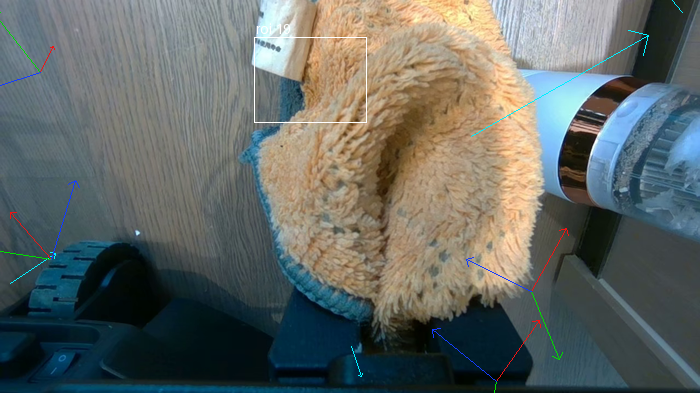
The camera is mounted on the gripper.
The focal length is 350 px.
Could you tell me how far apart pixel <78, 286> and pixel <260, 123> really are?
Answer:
Looks like 263 millimeters.
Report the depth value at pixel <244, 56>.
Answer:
Approximately 368 millimeters.
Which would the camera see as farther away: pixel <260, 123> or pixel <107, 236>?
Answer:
Pixel <107, 236>, it's more distant.
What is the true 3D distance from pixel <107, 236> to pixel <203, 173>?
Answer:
I get 177 millimeters.
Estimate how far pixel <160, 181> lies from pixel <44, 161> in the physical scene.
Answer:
Straight line: 145 millimeters.
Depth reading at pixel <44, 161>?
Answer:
Its depth is about 430 millimeters.
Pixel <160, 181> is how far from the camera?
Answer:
The camera is 437 millimeters from pixel <160, 181>.
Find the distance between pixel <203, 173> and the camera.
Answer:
I'd say 429 millimeters.
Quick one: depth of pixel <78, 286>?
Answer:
374 millimeters.
